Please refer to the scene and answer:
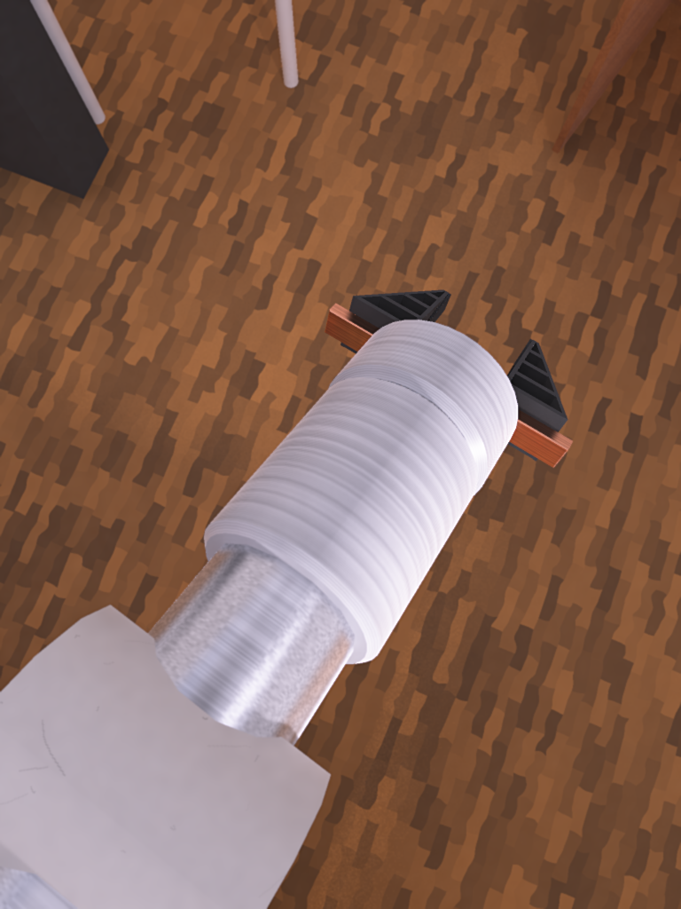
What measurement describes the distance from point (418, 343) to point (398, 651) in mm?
943

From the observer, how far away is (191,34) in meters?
1.34

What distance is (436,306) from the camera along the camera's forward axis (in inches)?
11.92

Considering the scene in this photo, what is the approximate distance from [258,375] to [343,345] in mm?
913

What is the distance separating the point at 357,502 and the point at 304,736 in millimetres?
990

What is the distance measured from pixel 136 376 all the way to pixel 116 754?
1113 millimetres

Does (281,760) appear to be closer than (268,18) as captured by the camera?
Yes

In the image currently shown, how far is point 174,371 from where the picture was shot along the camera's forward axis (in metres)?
1.21

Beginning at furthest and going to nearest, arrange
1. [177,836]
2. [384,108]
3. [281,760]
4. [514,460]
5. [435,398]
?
[384,108], [514,460], [435,398], [281,760], [177,836]

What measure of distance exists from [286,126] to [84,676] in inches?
52.16

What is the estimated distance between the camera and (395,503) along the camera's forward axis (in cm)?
21.3

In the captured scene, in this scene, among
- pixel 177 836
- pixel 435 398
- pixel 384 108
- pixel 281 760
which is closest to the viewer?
pixel 177 836

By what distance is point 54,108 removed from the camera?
42.98 inches

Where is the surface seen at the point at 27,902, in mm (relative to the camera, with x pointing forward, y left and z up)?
(147, 68, -98)

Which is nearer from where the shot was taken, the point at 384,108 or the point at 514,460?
the point at 514,460

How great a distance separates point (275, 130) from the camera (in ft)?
4.26

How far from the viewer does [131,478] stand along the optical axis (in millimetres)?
1171

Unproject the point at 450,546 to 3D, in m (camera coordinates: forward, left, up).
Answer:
(1.149, -0.188, -0.156)

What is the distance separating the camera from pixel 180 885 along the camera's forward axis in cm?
14.8

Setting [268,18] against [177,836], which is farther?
[268,18]

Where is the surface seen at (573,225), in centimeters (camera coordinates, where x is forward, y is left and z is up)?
(126.1, -43.5, 42.6)

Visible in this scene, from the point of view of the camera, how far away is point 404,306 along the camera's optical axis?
303 millimetres
